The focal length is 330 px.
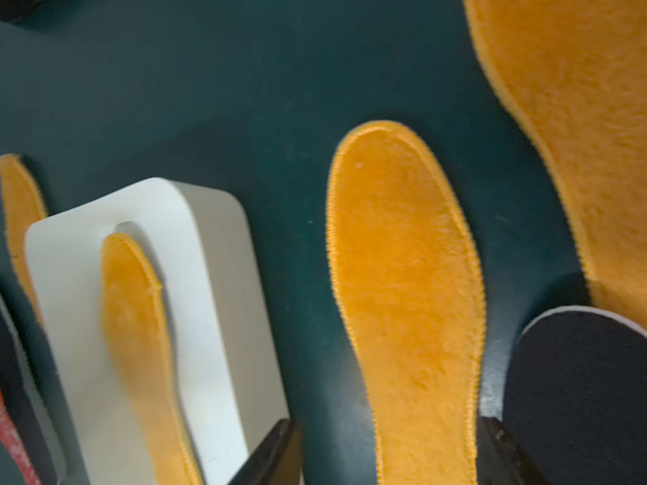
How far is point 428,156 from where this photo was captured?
154 mm

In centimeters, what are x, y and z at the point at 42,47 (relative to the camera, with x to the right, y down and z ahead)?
(-23.4, -15.3, 33.0)

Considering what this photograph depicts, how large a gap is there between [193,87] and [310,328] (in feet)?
0.549

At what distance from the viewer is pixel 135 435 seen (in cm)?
30.5

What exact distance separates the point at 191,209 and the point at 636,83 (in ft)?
0.679

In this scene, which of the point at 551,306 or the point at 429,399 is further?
the point at 429,399

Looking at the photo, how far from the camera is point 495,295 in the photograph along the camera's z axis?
147 millimetres

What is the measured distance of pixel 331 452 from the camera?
210mm

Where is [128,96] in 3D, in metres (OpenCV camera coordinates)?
(-0.141, -0.101, 0.276)

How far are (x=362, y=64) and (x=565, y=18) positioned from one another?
0.091 meters

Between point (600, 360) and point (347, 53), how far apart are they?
180 millimetres

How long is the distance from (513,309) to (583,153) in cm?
6.9

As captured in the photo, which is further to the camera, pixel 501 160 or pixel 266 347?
pixel 266 347

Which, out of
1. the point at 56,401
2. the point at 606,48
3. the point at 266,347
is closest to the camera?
the point at 606,48

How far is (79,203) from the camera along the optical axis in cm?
33.1

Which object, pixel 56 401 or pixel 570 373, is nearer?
pixel 570 373

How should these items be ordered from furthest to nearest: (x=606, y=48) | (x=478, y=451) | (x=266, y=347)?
(x=266, y=347) → (x=606, y=48) → (x=478, y=451)

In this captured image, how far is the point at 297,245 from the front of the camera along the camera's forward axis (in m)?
0.206

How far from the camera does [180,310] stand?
272 mm

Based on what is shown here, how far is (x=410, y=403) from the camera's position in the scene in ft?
0.573

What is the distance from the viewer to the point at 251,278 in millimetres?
214

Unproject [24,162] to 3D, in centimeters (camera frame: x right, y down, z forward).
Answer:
(-28.4, -7.1, 37.4)

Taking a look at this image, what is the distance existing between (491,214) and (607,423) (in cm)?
9.8
